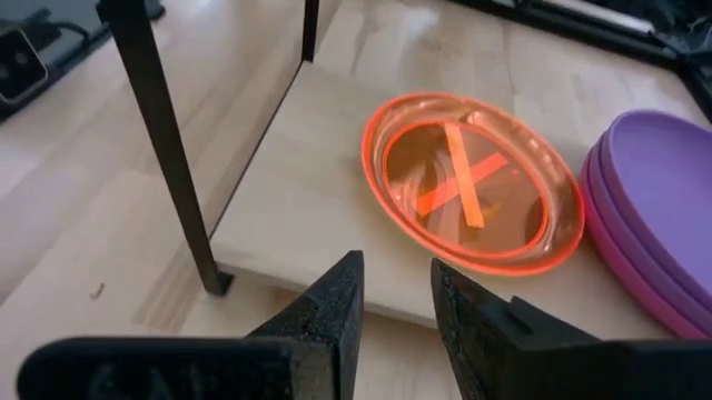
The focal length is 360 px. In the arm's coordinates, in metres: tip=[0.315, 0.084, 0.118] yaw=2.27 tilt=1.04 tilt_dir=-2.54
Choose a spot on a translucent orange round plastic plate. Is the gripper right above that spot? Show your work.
Translucent orange round plastic plate: pixel (473, 182)
Spot straight below the gripper: (339, 369)
Error right in the image ~ 0.084 m
Error up in the image ~ 0.115 m
Image right, in the arm's axes = (cos(yaw), sin(yaw)) = (cos(2.27), sin(2.27)) = (-0.644, 0.765)
Image up, in the arm's axes = (-sin(yaw), cos(yaw)) = (-0.765, -0.644)
Move = error right * image right + error up * image up = 0.084 * (-0.644, 0.765) + 0.115 * (-0.765, -0.644) = (-0.142, -0.010) m
Target = tip + move = (0.315, 0.084) + (-0.142, -0.010) = (0.173, 0.074) m
Distance to move = sqrt((-0.142)**2 + (-0.010)**2) = 0.142 m
Lined up (within 0.02 m)? 0.142 >= 0.02, so no
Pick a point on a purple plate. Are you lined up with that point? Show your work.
Purple plate: pixel (656, 148)
Spot straight below the gripper: (339, 369)
Error right in the image ~ 0.248 m
Error up in the image ~ 0.166 m
Image right, in the arm's axes = (cos(yaw), sin(yaw)) = (cos(2.27), sin(2.27)) = (-0.644, 0.765)
Image up, in the arm's axes = (-sin(yaw), cos(yaw)) = (-0.765, -0.644)
Move = error right * image right + error up * image up = 0.248 * (-0.644, 0.765) + 0.166 * (-0.765, -0.644) = (-0.287, 0.083) m
Target = tip + move = (0.315, 0.084) + (-0.287, 0.083) = (0.028, 0.167) m
Distance to move = sqrt((-0.287)**2 + 0.083**2) = 0.299 m
Lined up (within 0.02 m)? 0.299 >= 0.02, so no
